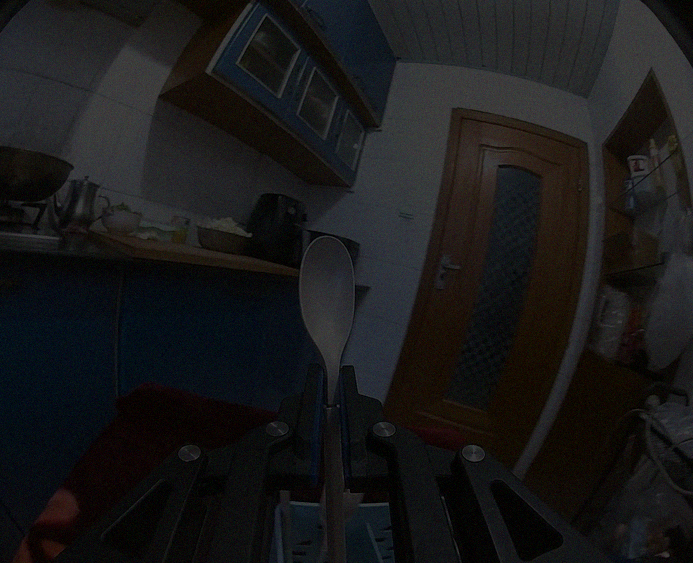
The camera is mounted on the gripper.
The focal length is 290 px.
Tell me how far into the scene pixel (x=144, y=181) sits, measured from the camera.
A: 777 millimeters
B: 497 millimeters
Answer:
A
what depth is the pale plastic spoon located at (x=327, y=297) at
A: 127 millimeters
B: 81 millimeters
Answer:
A
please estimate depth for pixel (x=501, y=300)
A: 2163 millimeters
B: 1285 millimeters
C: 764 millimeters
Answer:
B
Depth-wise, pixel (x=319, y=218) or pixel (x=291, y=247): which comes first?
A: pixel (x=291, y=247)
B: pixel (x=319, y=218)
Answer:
A
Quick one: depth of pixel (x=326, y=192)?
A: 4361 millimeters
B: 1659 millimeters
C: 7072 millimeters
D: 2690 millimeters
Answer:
B
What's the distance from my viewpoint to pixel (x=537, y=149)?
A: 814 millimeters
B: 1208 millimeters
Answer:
B
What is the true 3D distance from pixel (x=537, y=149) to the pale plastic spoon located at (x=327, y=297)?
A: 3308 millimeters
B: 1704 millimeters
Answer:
B
